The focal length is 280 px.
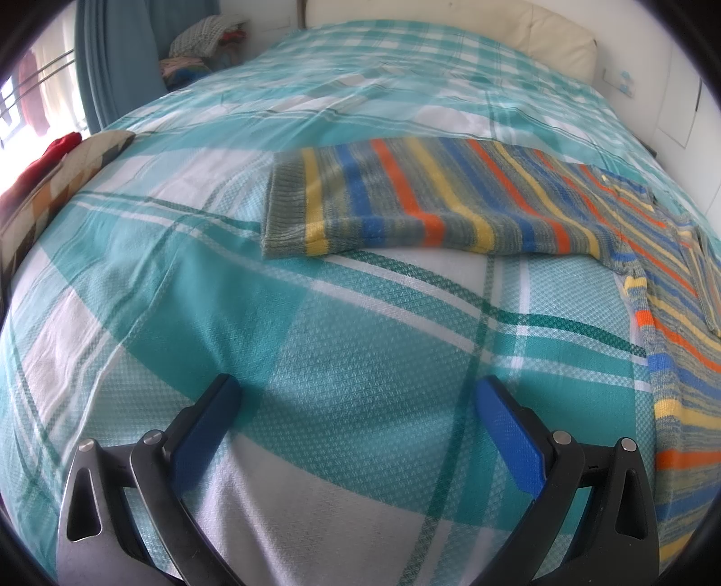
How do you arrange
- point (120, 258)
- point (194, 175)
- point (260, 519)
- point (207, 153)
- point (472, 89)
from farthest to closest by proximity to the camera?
point (472, 89) > point (207, 153) > point (194, 175) > point (120, 258) > point (260, 519)

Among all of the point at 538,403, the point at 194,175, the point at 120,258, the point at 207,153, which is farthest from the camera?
the point at 207,153

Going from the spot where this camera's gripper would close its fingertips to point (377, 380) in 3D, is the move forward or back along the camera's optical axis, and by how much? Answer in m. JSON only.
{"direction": "back", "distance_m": 0.039}

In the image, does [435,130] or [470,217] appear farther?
[435,130]

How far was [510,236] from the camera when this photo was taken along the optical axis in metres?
0.13

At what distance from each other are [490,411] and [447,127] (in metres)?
0.24

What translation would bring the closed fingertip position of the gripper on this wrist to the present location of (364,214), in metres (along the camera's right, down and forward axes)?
(0.005, -0.078, 0.008)

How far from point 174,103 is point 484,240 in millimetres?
827

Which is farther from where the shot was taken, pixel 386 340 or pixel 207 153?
pixel 207 153

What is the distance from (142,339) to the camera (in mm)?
97

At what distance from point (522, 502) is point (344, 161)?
20.4cm

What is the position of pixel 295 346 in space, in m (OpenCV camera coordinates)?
(-0.022, 0.017, 0.099)

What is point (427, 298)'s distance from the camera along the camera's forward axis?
0.11 m

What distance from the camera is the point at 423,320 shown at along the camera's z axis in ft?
0.34

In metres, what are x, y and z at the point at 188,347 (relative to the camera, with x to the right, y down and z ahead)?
(-0.068, 0.019, 0.097)

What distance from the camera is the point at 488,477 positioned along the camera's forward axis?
0.07 m

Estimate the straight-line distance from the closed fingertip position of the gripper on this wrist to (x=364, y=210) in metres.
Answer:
0.08

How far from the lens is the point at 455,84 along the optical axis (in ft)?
1.32

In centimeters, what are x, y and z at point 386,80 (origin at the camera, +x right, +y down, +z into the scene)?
(5.2, -36.8, 35.9)

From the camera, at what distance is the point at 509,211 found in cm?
14.3

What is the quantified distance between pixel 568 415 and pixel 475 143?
0.682 ft

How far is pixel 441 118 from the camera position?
0.750ft

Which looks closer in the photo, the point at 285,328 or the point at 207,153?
the point at 285,328

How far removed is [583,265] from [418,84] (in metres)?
0.41

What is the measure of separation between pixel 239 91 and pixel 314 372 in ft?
1.78

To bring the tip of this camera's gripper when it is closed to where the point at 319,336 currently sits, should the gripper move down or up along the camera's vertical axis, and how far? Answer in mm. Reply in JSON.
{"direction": "up", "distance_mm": 21}

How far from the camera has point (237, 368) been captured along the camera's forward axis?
0.09 m
